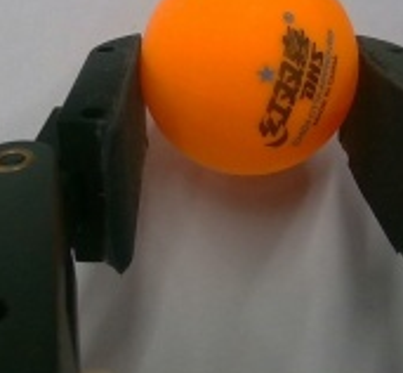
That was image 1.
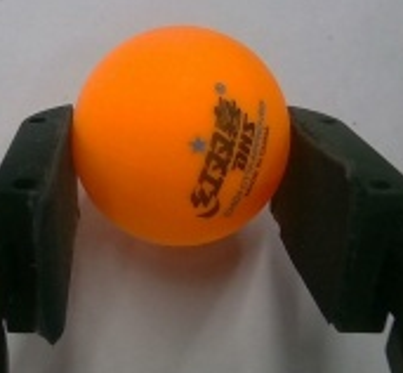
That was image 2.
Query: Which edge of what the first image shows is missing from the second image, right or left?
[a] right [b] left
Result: [b] left
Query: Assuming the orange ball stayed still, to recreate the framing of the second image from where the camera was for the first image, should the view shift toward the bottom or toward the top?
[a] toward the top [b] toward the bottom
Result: [a] toward the top
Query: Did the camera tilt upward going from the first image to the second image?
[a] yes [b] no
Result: [a] yes
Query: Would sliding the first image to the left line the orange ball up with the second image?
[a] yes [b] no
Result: [a] yes
